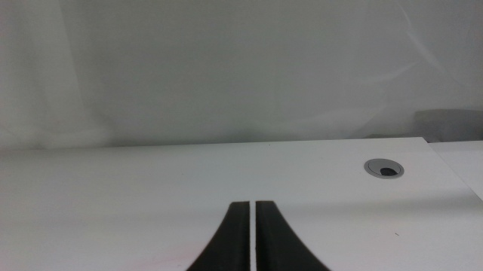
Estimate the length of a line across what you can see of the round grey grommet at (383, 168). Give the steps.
Real span ≈ 5.6 cm
Opposite edges: (364, 168), (403, 168)
Apparent span = 403 - 364 = 39 px
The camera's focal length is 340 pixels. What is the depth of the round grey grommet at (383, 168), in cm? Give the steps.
Distance from the camera = focal length * real span / apparent span = 340 * 5.6 / 39 = 48.8 cm
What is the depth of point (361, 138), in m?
0.636
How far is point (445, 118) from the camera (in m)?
0.627
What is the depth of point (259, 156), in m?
0.562
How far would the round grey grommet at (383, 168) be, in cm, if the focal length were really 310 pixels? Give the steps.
Distance from the camera = focal length * real span / apparent span = 310 * 5.6 / 39 = 44.5 cm
